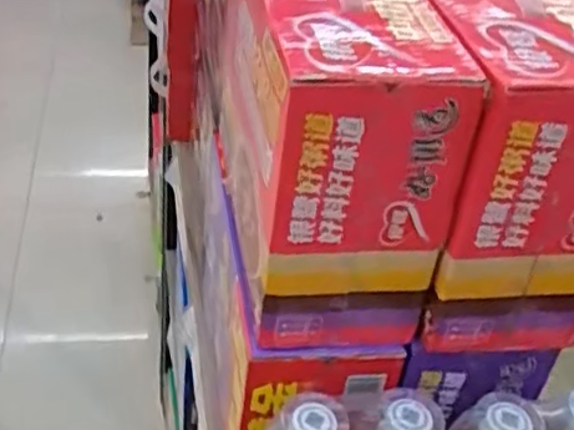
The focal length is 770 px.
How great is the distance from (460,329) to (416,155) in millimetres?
148

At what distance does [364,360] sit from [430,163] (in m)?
0.164

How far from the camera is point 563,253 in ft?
1.665

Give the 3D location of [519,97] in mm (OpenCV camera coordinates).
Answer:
(122, -62, 424)

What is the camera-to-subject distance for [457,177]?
1.504ft

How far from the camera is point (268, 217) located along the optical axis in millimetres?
479

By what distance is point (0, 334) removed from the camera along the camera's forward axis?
104.53 inches

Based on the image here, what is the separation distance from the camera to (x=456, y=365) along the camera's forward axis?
0.562m

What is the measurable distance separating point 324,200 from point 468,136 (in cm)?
8.7

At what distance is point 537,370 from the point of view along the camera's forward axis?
584 millimetres

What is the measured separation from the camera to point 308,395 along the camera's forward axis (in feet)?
1.729

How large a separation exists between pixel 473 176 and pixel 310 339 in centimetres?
15.8

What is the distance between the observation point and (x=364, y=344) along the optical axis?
0.540m

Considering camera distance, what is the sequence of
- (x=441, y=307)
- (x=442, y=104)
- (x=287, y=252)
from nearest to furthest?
(x=442, y=104) → (x=287, y=252) → (x=441, y=307)

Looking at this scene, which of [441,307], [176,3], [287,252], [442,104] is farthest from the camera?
[176,3]

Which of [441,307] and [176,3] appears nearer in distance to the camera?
[441,307]

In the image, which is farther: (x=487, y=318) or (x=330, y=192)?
(x=487, y=318)

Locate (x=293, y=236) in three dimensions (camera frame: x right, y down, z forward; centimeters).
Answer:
(0.3, 1.3, 46.8)

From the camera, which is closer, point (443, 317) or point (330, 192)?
point (330, 192)

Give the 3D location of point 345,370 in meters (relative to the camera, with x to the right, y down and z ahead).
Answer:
(0.039, 0.107, 0.545)

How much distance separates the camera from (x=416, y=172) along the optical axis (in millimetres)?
452

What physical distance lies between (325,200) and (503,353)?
19.6cm

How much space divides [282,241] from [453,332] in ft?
0.480
